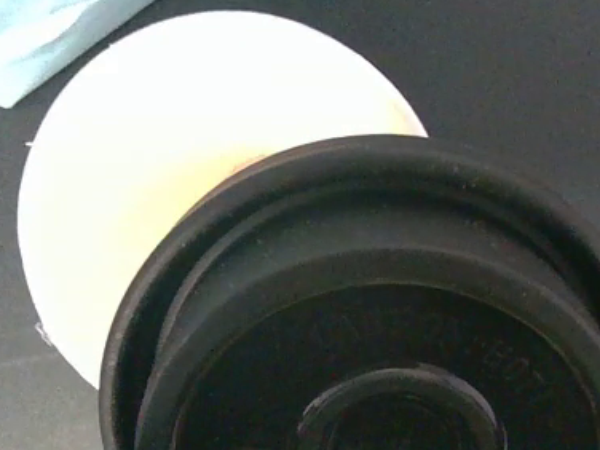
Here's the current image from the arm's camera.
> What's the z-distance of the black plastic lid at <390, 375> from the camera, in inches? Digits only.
3.2
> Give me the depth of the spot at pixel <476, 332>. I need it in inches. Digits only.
3.2
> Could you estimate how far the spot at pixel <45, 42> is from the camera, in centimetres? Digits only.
21.1
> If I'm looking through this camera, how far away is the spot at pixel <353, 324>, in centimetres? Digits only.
8.2
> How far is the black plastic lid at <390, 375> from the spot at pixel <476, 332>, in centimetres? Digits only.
1.3
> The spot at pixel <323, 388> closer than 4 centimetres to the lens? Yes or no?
no
